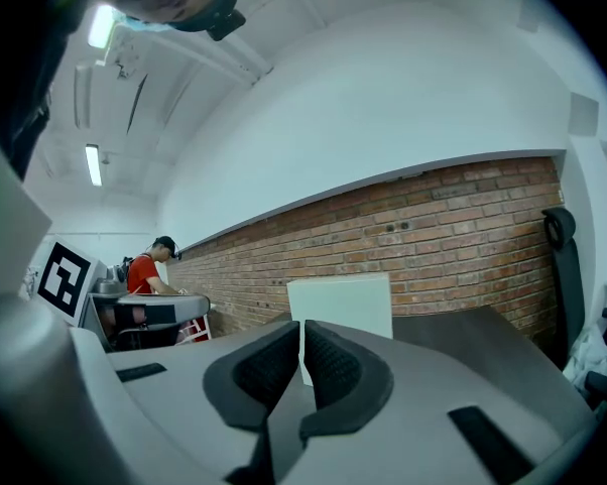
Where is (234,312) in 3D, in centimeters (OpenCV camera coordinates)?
(-68.0, 68.3, 134.6)

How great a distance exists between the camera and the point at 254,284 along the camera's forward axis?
46.20 inches

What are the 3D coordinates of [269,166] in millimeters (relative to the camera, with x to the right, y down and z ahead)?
(-211, -474, 890)

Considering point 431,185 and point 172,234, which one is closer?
point 431,185

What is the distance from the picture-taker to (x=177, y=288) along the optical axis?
238.9 cm

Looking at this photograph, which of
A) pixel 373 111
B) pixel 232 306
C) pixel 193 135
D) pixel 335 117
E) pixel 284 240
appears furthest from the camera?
pixel 193 135

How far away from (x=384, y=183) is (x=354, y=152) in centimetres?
21.5

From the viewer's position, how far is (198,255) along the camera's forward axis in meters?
1.753

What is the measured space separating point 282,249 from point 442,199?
3.092 ft

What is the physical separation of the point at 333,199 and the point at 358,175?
0.226 metres

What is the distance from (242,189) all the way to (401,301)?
1.208 m

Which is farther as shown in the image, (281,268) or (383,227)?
(281,268)

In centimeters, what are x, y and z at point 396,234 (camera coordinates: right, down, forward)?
(44.7, -4.0, 66.5)

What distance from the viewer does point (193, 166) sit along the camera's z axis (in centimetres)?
160.0

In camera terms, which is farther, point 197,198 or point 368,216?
point 197,198

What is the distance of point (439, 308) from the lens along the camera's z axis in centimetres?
54.7

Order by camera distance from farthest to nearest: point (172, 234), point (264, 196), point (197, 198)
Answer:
point (172, 234) → point (197, 198) → point (264, 196)

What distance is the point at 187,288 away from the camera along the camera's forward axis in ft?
6.807

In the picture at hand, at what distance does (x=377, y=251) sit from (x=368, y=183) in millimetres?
335

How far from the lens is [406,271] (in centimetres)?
63.9

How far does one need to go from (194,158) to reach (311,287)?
2.257 metres

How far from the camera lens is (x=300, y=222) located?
37.06 inches

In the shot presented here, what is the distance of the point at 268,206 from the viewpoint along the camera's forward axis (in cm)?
89.4
